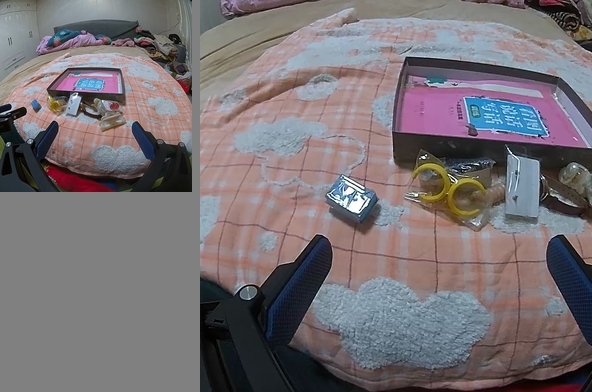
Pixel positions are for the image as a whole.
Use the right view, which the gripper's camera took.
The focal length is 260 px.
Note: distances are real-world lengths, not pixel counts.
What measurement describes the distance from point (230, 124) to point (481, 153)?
37.9 cm

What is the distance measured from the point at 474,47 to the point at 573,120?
0.335 m

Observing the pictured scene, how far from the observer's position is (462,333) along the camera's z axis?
0.202m

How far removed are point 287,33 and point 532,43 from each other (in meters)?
0.794

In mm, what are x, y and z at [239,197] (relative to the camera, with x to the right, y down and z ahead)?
(-180, 6, 262)

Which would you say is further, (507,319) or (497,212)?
(497,212)

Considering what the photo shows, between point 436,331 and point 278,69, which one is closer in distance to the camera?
point 436,331

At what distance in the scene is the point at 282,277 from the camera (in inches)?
3.35

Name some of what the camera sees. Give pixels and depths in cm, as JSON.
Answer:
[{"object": "shallow dark pink-lined tray", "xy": [501, 146], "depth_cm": 26.4}]

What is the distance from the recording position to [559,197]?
0.267 metres

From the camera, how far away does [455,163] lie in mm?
260

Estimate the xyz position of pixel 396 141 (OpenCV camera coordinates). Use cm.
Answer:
(0.0, -5.7, 27.4)

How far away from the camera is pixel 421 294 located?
21.3cm

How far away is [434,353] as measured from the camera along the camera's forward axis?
0.202 meters

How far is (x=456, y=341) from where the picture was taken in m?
0.201

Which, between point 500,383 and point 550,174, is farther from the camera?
point 550,174

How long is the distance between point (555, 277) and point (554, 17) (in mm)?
1835

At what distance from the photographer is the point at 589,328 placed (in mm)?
61
